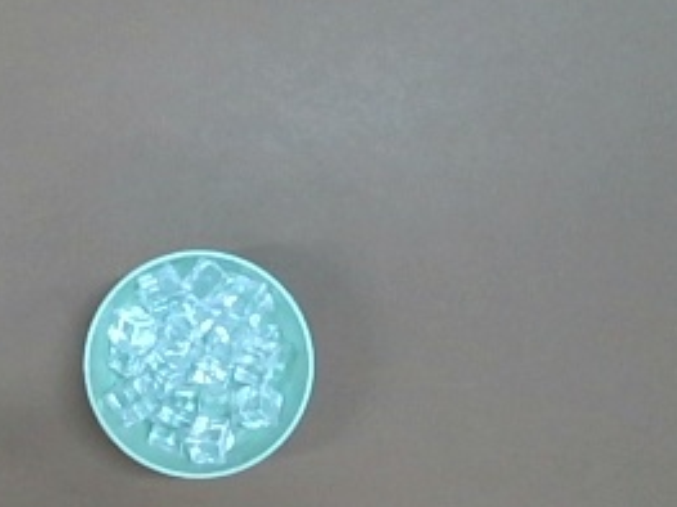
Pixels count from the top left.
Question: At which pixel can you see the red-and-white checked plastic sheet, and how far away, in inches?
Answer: can't see any red-and-white checked plastic sheet

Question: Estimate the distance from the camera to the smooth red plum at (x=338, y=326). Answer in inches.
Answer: not visible

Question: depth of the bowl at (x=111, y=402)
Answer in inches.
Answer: 22.7 inches

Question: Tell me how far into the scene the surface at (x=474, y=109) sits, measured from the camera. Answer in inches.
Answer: 25.3 inches

